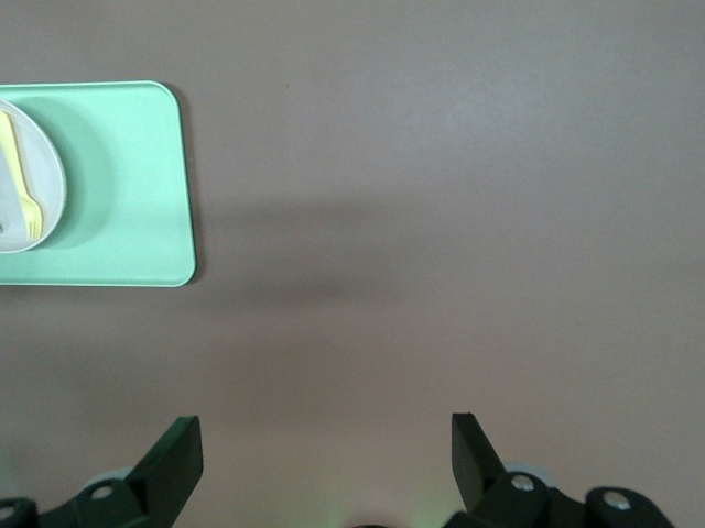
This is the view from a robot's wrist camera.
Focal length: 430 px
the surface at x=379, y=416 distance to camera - 62cm
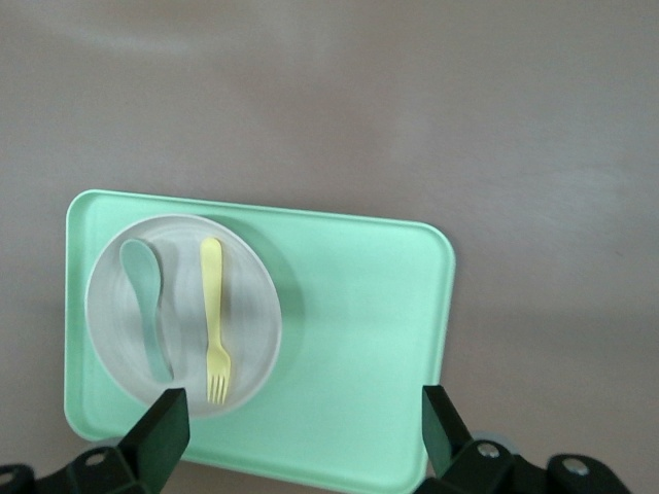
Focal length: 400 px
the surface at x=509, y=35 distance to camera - 33cm
